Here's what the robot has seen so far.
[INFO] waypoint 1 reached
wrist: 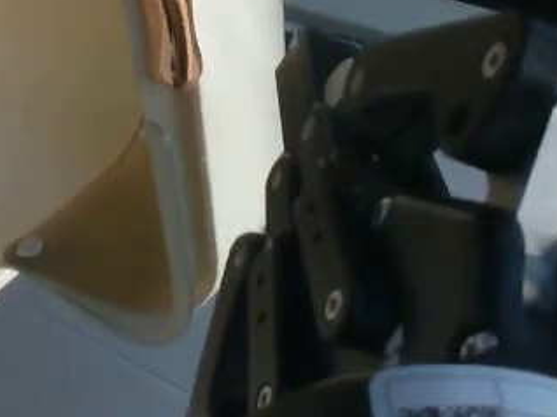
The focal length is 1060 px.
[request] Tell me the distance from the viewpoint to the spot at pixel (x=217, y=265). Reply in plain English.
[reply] 38.7 cm.
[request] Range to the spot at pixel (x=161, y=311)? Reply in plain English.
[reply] Looks like 41.4 cm.
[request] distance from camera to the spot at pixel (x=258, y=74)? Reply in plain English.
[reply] Looks like 37.1 cm.
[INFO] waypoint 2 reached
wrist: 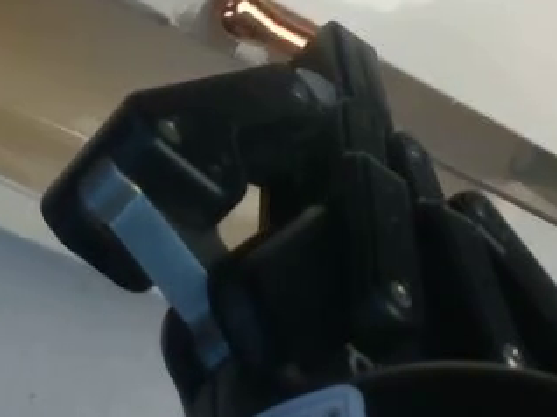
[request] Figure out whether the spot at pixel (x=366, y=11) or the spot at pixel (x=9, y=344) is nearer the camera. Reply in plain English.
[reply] The spot at pixel (x=366, y=11) is closer.
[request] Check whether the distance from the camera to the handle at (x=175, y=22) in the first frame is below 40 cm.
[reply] Yes
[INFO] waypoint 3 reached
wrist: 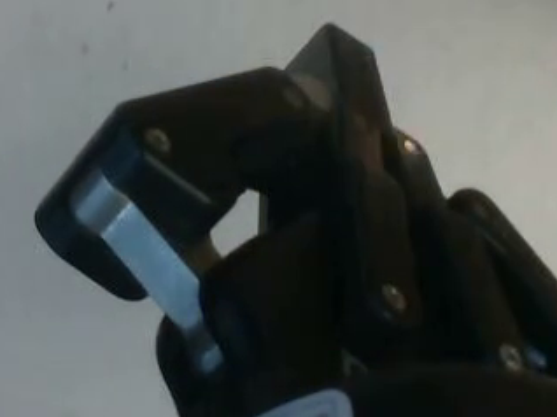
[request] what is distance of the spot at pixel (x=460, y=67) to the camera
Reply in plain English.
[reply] Close to 48.3 cm.
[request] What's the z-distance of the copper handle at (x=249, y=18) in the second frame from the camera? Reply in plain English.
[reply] I'd estimate 29.2 cm.
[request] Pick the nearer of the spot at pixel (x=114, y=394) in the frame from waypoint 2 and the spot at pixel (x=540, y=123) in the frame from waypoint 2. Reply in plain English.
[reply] Looks like the spot at pixel (x=540, y=123) in the frame from waypoint 2.
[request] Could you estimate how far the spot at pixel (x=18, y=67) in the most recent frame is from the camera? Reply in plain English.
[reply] Its depth is about 48.0 cm.
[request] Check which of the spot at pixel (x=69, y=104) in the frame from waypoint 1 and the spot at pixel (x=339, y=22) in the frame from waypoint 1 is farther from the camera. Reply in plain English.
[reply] It would be the spot at pixel (x=339, y=22) in the frame from waypoint 1.
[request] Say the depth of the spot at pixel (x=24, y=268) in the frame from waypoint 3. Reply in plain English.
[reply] It's 54.9 cm away.
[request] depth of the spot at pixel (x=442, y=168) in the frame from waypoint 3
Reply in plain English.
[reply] It's roughly 51.4 cm from the lens.
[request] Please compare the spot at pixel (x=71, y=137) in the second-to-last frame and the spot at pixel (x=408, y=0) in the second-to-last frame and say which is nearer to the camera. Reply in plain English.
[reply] The spot at pixel (x=408, y=0) in the second-to-last frame is closer to the camera.
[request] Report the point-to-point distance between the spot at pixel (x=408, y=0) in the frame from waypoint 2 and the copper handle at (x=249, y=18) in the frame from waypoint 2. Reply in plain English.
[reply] Around 4.7 cm, point to point.
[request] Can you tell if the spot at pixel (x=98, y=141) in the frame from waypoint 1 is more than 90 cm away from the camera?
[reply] No
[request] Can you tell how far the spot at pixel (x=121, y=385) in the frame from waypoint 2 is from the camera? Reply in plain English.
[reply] Somewhere near 59.8 cm.
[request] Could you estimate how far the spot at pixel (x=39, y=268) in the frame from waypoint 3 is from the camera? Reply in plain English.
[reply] 54.9 cm.
